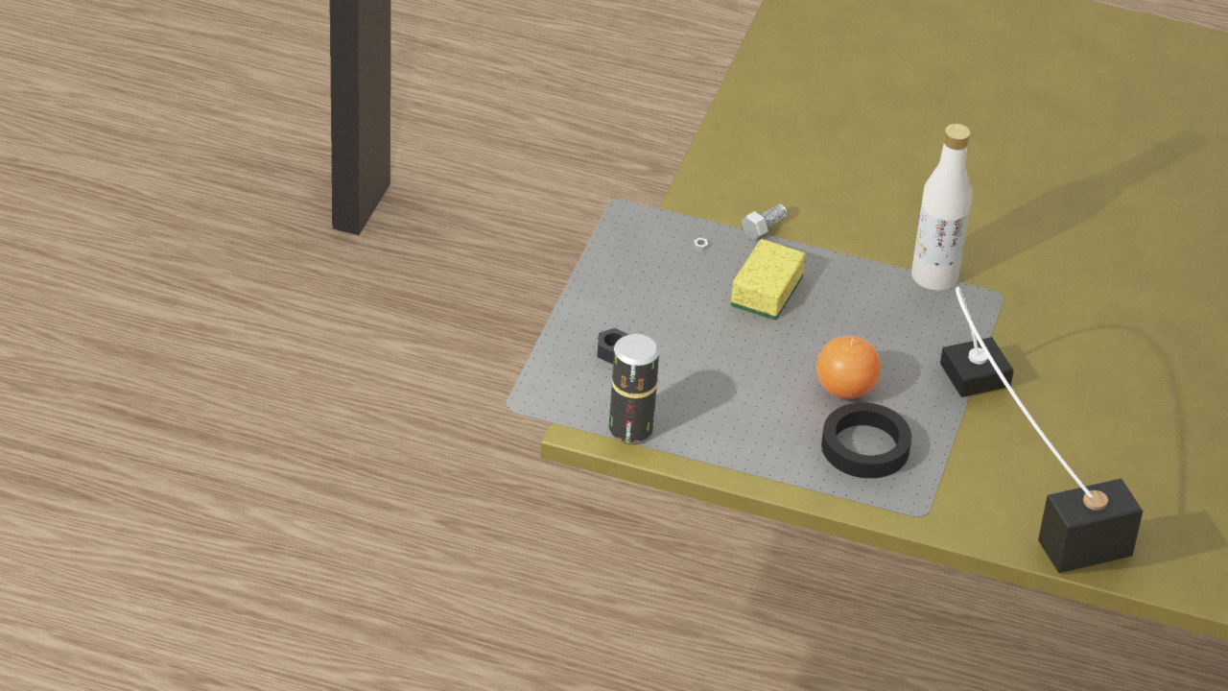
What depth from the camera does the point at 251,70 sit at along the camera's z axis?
566.2 centimetres

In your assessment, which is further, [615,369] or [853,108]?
[853,108]

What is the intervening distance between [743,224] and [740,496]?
0.472 meters

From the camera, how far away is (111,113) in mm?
5550

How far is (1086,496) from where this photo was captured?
3.610 meters

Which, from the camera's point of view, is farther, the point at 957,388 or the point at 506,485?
the point at 506,485

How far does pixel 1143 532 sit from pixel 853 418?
36.8 centimetres

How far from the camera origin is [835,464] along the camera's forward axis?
12.271 ft

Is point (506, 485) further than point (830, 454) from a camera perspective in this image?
Yes

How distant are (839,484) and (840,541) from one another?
115.4 centimetres

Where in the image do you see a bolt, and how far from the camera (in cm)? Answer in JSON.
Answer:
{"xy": [763, 221], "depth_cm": 402.7}

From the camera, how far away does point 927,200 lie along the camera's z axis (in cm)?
391.2

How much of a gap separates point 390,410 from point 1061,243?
53.39 inches

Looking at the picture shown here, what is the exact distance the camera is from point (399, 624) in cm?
469.3

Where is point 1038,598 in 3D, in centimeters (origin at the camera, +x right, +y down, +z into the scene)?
(64.3, 38.3, 479.9)

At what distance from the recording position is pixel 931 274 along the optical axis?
3.974 metres

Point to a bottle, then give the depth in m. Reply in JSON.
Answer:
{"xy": [944, 215], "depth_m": 3.908}

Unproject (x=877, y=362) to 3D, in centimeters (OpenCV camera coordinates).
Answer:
(31.6, 2.0, 380.4)

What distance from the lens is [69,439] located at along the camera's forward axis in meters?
4.946
